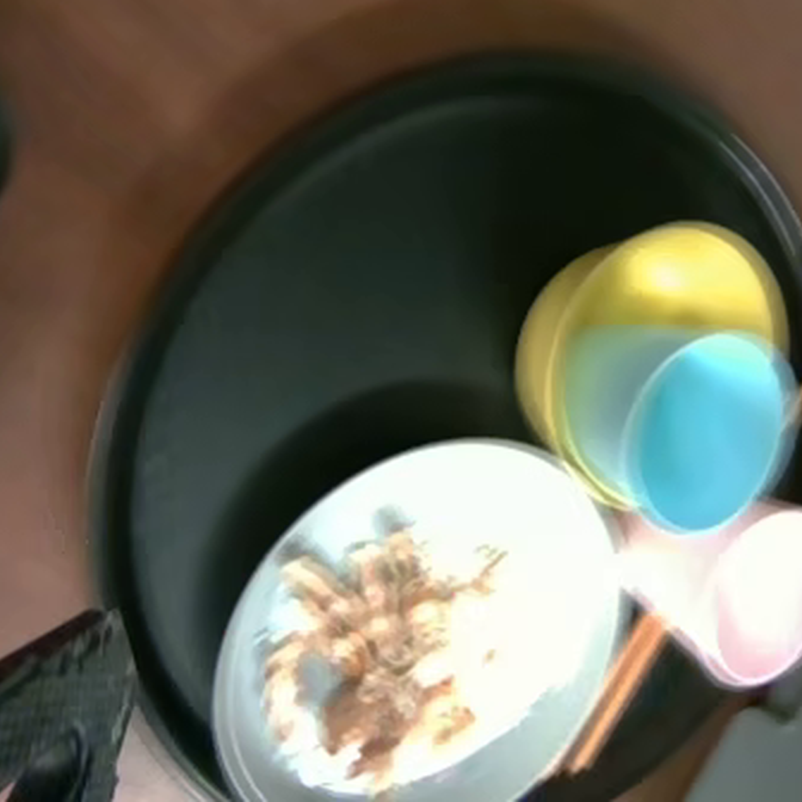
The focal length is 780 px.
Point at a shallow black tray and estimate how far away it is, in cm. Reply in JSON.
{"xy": [323, 352], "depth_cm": 30.0}
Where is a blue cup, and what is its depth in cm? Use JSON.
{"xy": [676, 395], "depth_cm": 30.3}
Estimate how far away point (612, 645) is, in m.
0.38
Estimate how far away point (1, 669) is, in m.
0.07
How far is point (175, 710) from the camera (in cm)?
29.4
